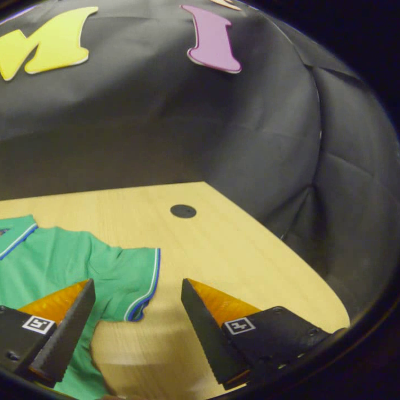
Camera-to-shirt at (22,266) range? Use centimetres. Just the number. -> 12.7
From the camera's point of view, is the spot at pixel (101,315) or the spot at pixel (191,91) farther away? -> spot at pixel (191,91)
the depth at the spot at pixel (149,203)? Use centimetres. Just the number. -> 37.3
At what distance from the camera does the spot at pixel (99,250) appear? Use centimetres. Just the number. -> 21.0
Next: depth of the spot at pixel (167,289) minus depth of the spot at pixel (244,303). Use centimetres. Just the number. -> 9.0
